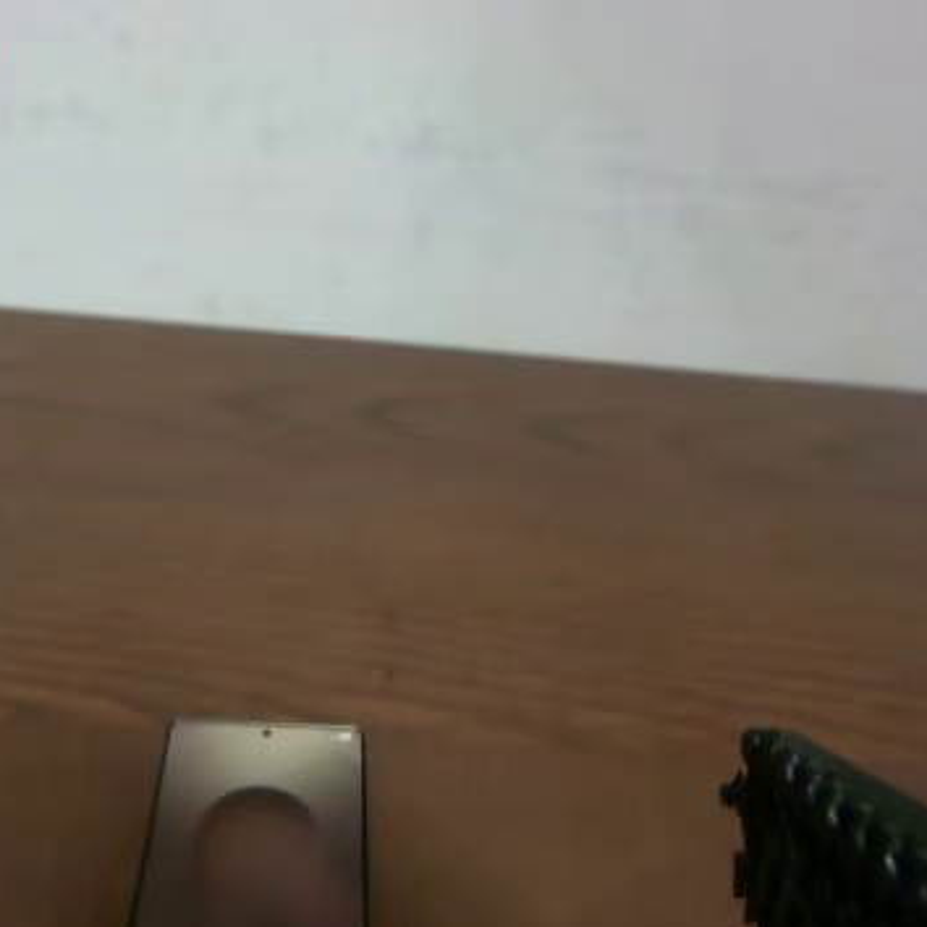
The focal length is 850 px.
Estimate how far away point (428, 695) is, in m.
0.36
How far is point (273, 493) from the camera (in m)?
0.47
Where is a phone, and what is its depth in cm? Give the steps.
Pixel: (255, 854)
Edges: (150, 831), (365, 831)
Span in pixels = 365 - 150 = 215 px
Actual span ~ 7.6 cm
Distance from the camera = focal length * actual span / span in pixels = 850 * 7.6 / 215 = 30.0 cm
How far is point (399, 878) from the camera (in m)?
0.30
